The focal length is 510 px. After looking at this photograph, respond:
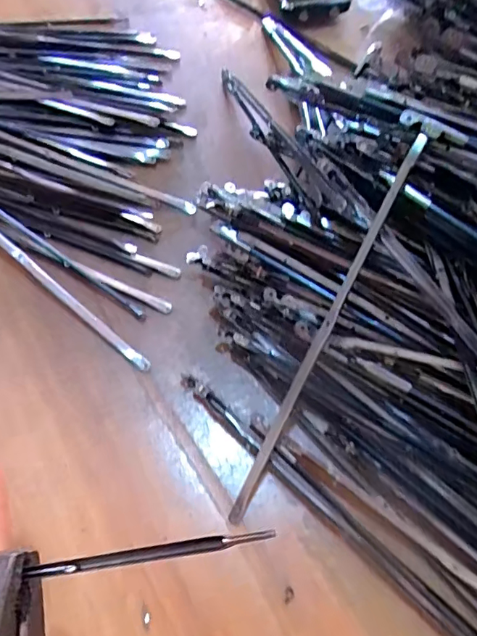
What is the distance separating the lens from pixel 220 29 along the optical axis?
375mm

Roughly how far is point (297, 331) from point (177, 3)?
0.981 feet

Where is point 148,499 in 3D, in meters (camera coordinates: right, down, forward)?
(-0.040, 0.079, 0.218)

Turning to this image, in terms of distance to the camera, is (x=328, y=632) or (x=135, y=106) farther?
(x=135, y=106)

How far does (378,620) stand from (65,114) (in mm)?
309

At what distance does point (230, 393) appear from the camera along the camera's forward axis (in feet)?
0.792

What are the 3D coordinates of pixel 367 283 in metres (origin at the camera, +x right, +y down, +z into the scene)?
(0.060, -0.016, 0.239)

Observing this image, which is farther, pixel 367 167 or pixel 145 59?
pixel 145 59

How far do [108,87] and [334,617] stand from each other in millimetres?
321

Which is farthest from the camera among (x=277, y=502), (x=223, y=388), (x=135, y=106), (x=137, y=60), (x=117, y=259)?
(x=137, y=60)

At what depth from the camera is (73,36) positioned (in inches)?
14.08

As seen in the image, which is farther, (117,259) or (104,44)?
(104,44)

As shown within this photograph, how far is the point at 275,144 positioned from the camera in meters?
0.274

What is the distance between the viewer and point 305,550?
209 millimetres

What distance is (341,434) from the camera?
23.0 cm

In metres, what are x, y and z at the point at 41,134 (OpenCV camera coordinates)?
(-0.117, -0.109, 0.300)

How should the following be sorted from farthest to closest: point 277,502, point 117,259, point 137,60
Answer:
point 137,60, point 117,259, point 277,502

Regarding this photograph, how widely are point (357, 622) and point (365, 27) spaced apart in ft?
1.249

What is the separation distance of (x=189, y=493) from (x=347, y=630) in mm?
81

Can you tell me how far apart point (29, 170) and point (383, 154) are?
19.7 cm

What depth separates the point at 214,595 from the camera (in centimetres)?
20.0

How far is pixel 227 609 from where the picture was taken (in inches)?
7.80

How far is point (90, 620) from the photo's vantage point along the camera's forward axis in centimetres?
19.3
